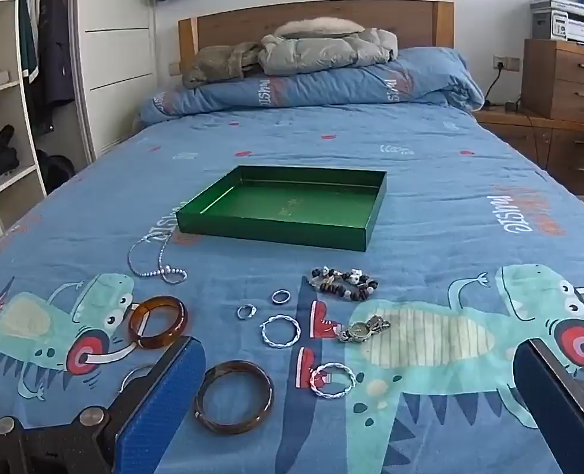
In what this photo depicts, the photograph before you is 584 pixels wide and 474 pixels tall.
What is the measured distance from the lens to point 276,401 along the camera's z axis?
0.295 meters

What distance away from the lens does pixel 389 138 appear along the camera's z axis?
38.07 inches

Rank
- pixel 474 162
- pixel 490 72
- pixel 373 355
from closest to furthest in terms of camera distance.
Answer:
pixel 373 355 → pixel 474 162 → pixel 490 72

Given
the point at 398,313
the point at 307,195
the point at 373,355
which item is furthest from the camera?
the point at 307,195

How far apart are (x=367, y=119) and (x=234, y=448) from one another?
1141 mm

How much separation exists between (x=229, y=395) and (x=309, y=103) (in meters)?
1.357

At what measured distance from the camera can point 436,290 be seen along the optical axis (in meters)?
0.382

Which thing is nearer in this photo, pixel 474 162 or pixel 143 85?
pixel 474 162

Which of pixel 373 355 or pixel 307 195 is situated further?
pixel 307 195

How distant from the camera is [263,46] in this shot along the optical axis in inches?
58.61

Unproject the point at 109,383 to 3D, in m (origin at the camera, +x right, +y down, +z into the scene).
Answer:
(-0.199, 0.151, 0.328)

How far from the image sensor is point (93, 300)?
0.447 meters

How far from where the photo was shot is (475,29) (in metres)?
1.611

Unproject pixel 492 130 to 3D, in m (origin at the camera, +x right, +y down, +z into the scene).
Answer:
(0.954, -0.525, 1.517)

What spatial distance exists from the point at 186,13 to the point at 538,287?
2272 mm

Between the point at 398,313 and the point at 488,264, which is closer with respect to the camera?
the point at 398,313

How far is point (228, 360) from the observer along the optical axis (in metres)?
0.341

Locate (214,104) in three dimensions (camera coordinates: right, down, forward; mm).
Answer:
(-364, -583, 1534)

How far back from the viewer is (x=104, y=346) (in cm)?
37.5

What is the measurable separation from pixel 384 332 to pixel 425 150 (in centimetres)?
64.0

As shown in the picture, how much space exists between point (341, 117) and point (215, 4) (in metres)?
1.268

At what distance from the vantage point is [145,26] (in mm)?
1844

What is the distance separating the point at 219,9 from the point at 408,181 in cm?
180.8
